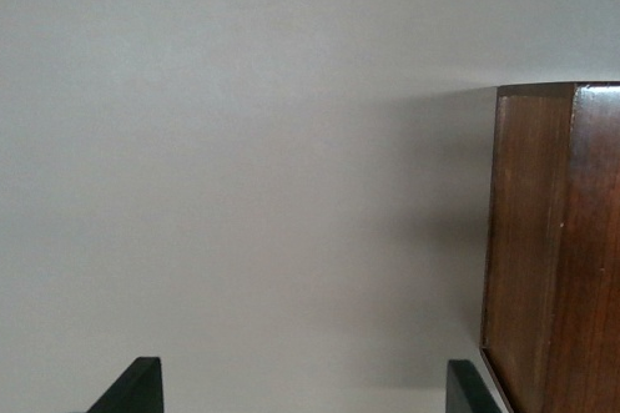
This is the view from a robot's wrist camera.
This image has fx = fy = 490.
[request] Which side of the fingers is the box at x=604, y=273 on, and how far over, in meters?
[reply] right 0.234m
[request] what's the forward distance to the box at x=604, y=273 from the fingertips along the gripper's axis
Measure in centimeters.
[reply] 23.5cm
